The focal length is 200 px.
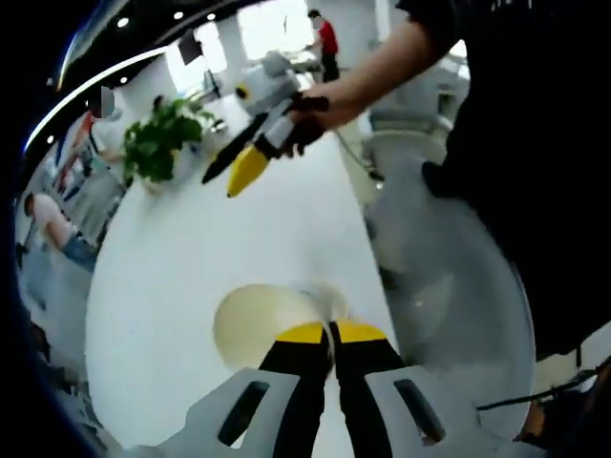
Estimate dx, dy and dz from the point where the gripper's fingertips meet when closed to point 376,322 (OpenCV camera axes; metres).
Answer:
(0.082, 0.086, 0.164)

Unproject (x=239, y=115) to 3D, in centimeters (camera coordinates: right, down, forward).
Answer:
(-46.8, -64.3, 89.5)

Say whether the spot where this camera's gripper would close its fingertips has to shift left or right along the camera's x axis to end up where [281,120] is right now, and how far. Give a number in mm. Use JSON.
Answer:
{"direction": "left", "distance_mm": 45}

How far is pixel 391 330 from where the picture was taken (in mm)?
276

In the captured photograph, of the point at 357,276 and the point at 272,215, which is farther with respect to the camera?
the point at 272,215

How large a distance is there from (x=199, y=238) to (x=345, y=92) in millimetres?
449

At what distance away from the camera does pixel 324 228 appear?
0.40 metres

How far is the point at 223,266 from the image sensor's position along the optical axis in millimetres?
381

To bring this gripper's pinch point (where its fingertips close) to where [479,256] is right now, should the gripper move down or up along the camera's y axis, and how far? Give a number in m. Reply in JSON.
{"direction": "up", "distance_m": 0.023}

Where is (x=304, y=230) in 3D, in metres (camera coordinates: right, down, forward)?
(-0.042, -0.008, 0.403)

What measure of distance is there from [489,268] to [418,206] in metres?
0.14

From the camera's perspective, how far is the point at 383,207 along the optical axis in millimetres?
349

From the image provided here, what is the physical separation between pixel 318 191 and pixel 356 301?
0.858ft

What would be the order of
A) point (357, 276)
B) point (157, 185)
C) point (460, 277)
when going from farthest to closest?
point (157, 185) → point (357, 276) → point (460, 277)

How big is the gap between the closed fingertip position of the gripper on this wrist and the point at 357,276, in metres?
0.22

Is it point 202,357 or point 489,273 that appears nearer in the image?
point 489,273

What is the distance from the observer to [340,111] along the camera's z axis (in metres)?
0.23

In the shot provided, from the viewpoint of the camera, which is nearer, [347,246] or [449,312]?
[449,312]

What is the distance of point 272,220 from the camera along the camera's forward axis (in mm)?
429

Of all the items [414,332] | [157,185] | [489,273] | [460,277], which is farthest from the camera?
[157,185]

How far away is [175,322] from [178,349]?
6.3 centimetres

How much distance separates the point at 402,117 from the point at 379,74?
1031mm

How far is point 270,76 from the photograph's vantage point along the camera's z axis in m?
0.18

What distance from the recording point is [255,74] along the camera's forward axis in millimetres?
176

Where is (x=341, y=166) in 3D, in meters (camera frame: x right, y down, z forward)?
(0.041, -0.173, 0.499)

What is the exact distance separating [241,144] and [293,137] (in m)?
0.08

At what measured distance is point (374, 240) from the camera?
372 mm
